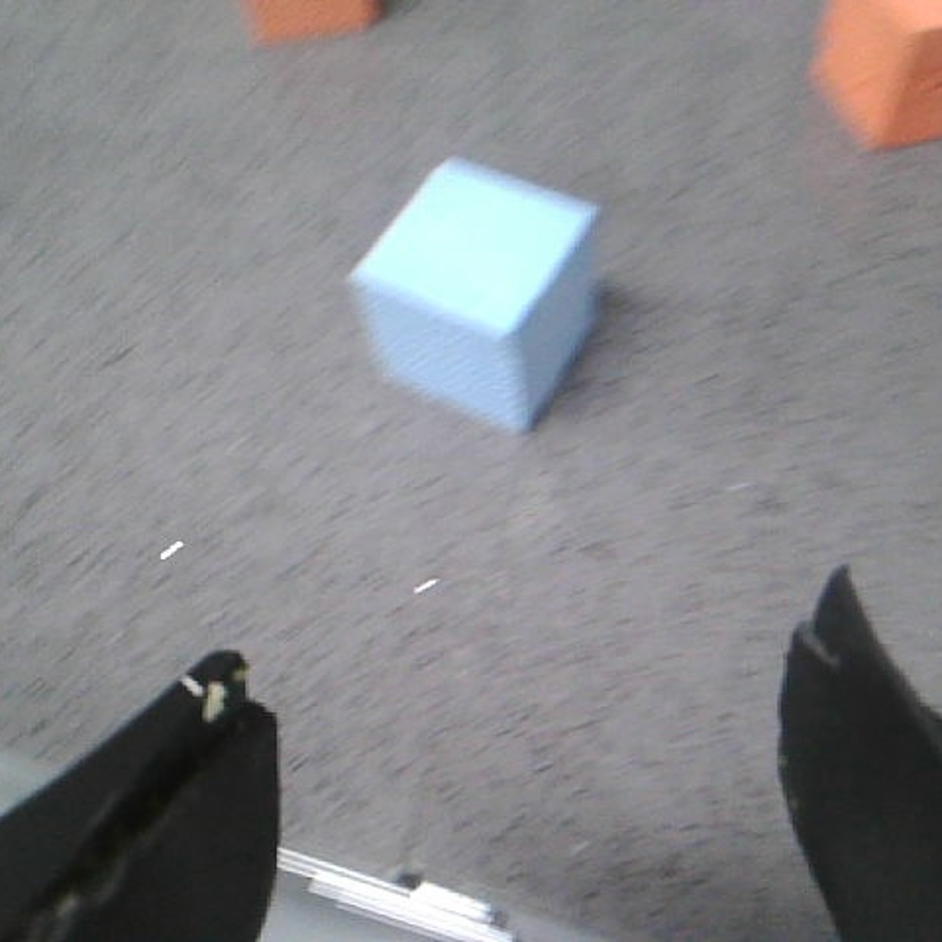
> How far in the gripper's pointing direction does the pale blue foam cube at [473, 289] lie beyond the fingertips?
Something like 21.4 centimeters.
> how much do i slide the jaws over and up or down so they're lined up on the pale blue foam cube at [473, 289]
Shift it 1.3 centimeters left and 0.9 centimeters up.
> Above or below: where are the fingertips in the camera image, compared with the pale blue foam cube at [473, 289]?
In the camera image, the fingertips are below the pale blue foam cube at [473, 289].
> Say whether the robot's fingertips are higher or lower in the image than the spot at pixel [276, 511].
The robot's fingertips are lower in the image.
